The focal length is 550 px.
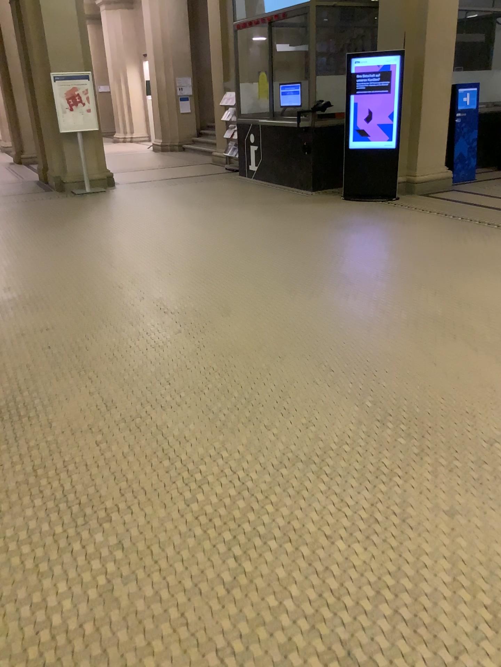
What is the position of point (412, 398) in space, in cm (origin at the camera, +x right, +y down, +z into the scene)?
(80, 36, 273)

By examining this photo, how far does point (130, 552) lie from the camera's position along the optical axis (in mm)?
1889

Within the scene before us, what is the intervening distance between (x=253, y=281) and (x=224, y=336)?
1.07m

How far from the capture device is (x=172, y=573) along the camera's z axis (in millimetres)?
1798

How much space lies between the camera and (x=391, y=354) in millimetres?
3182

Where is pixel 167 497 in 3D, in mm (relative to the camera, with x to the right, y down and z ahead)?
(-319, 665, 2143)

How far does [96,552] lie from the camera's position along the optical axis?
1895 mm

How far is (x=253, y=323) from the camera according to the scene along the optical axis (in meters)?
3.69

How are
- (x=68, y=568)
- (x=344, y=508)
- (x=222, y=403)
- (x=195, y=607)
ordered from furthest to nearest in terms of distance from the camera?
(x=222, y=403) > (x=344, y=508) > (x=68, y=568) > (x=195, y=607)

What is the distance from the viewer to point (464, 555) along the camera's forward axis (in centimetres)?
182

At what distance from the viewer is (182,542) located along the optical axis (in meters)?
1.92

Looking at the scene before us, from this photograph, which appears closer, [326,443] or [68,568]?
[68,568]

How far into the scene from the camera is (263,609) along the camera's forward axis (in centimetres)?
165

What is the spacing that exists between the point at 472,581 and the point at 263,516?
72 centimetres

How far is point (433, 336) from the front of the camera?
339cm

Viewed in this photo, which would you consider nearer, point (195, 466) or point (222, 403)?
point (195, 466)

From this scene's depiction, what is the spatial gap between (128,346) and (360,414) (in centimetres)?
156

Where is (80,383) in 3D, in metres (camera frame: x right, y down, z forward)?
(-0.93, 0.31, 3.05)

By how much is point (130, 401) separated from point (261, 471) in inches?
35.5

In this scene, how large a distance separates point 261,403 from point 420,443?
78cm

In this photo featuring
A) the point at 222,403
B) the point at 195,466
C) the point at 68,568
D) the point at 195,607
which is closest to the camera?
the point at 195,607

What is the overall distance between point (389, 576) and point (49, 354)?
2429mm

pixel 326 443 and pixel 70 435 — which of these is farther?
pixel 70 435
